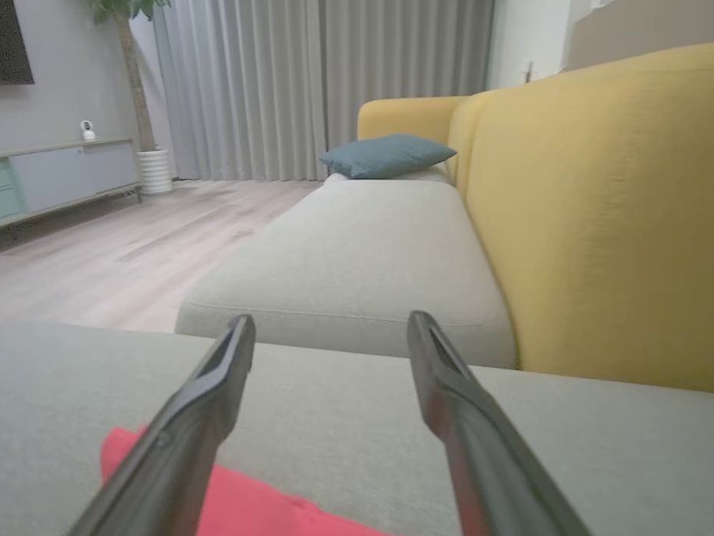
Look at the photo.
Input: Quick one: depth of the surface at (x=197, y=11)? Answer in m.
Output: 3.454 metres.
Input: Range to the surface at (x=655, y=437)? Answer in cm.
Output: 30.7 centimetres.
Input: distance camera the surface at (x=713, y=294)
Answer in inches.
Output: 16.4 inches.
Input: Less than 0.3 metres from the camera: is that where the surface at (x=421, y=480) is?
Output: Yep.
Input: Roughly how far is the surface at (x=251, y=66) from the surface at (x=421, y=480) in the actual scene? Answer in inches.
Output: 157.6 inches.
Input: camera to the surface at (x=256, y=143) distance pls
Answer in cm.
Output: 379.6 centimetres.
